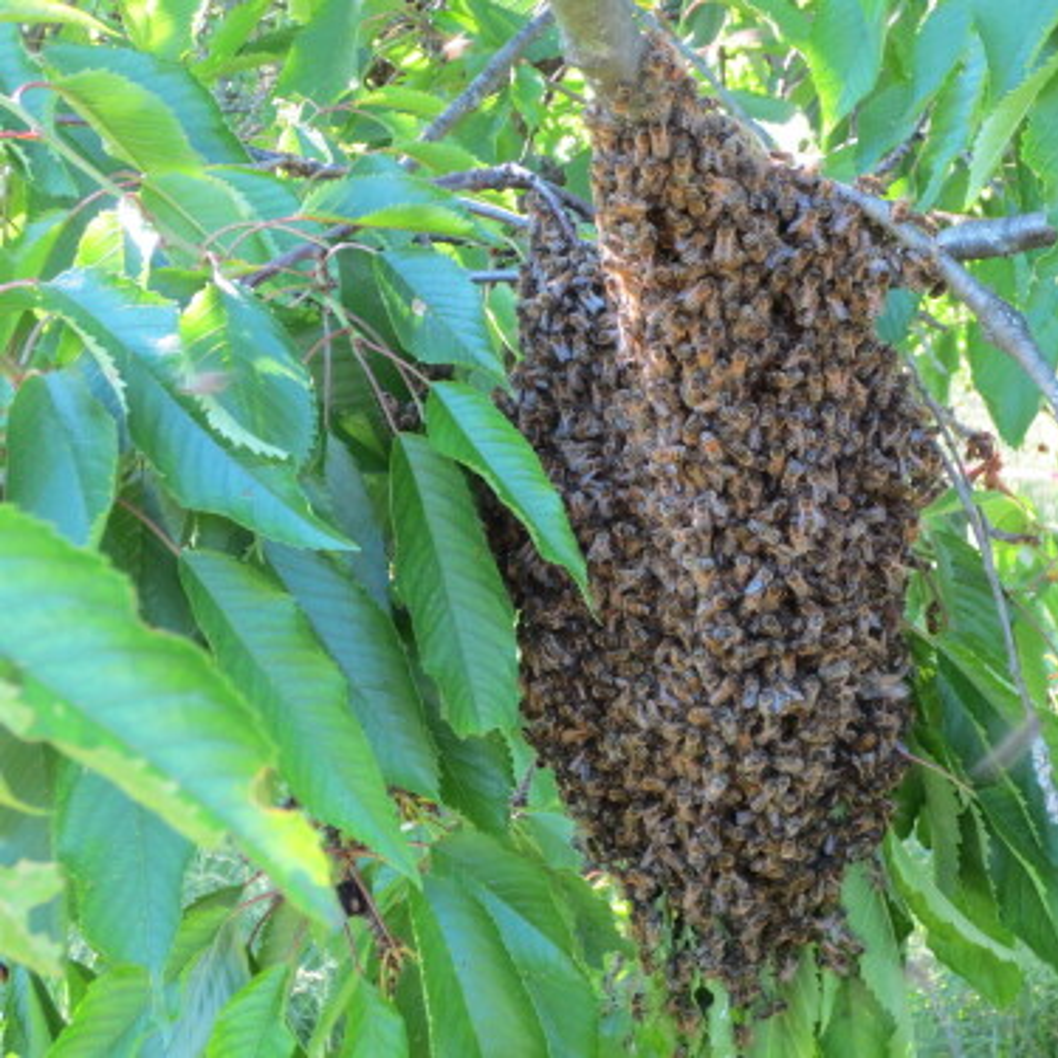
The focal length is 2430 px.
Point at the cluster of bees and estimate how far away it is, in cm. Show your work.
Position in the image: (720, 534)
Edges: (661, 43), (754, 1008)
Size in pixels = sqrt((754 - 661)**2 + (1008 - 43)**2) = 969 px
Physical size ~ 37.8 cm
Depth = focal length * physical size / size in pixels = 2430 * 37.8 / 969 = 94.8 cm
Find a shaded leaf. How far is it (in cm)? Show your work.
Position in the image: (176, 416)
Edges: (63, 275), (297, 545)
Size in pixels = sqrt((297 - 63)**2 + (545 - 275)**2) = 357 px
Physical size ~ 11.9 cm
Depth = focal length * physical size / size in pixels = 2430 * 11.9 / 357 = 81.0 cm
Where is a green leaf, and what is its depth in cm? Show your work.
Position in the image: (294, 698)
Edges: (201, 551), (404, 873)
Size in pixels = sqrt((404 - 201)**2 + (873 - 551)**2) = 381 px
Physical size ~ 12.5 cm
Depth = focal length * physical size / size in pixels = 2430 * 12.5 / 381 = 79.7 cm
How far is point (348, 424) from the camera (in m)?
0.96
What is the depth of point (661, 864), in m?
0.98
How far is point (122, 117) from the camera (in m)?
0.94
